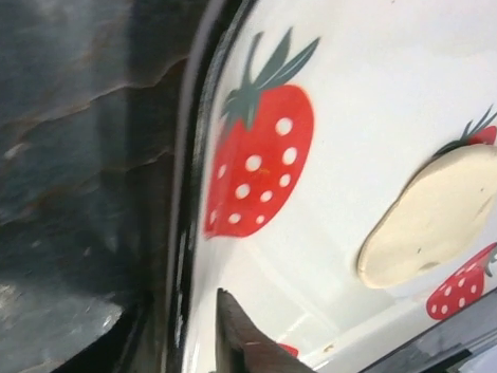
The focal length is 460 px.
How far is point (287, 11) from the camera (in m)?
0.10
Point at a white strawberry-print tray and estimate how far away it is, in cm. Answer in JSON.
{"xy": [368, 78], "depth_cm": 13.2}
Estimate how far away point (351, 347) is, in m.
0.30
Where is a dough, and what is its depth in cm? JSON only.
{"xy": [430, 226], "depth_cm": 22.2}
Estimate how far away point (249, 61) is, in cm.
10.4
